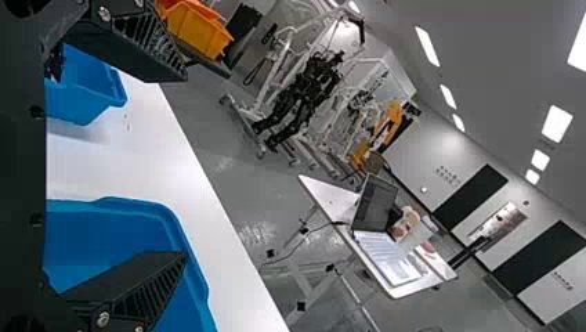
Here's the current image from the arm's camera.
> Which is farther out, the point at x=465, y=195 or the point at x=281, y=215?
The point at x=465, y=195.
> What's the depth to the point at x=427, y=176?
26.3 ft.
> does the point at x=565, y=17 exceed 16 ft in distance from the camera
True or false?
False.
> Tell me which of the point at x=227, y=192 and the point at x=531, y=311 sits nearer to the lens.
The point at x=227, y=192.
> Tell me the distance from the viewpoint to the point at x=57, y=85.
1.3 ft.
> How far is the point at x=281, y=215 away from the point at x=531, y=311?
27.9 ft.
